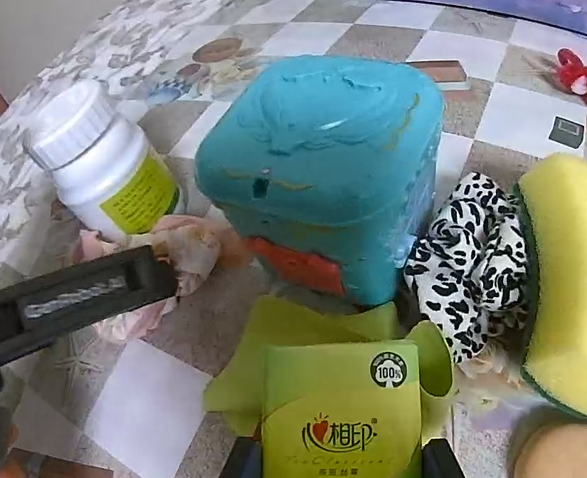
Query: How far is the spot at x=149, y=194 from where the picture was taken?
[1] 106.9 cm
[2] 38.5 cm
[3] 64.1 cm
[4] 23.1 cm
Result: [4] 23.1 cm
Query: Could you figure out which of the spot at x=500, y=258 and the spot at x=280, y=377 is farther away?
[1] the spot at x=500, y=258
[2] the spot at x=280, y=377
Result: [1] the spot at x=500, y=258
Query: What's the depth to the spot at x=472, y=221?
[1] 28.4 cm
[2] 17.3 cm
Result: [2] 17.3 cm
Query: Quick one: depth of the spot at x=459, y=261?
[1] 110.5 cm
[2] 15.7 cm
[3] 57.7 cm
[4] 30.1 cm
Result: [2] 15.7 cm
